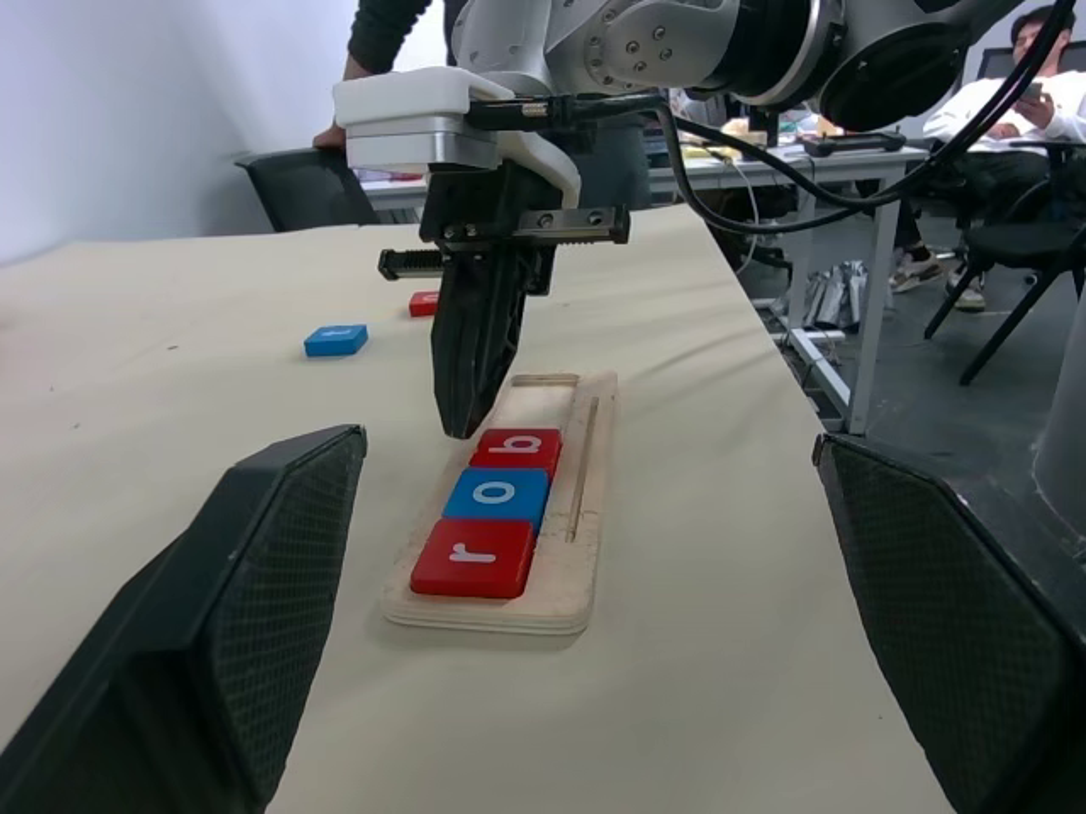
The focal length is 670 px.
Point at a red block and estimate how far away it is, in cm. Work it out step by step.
Position in the image: (472, 558)
Opposite edges: (420, 557), (530, 560)
Apparent span = sqrt((530 - 420)^2 + (560 - 557)^2) = 110 px
Physical span ≈ 3.1 cm
Distance from the camera = focal length * physical span / apparent span = 670 * 3.1 / 110 = 18.9 cm
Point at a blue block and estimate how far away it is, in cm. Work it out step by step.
Position in the image: (333, 340)
Opposite edges: (306, 342), (367, 339)
Apparent span = sqrt((367 - 306)^2 + (342 - 339)^2) = 61 px
Physical span ≈ 3.4 cm
Distance from the camera = focal length * physical span / apparent span = 670 * 3.4 / 61 = 37.3 cm
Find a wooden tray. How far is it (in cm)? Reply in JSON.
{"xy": [570, 402], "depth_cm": 27.8}
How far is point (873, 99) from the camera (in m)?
0.28
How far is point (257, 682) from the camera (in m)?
0.07
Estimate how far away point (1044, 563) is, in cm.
6.2
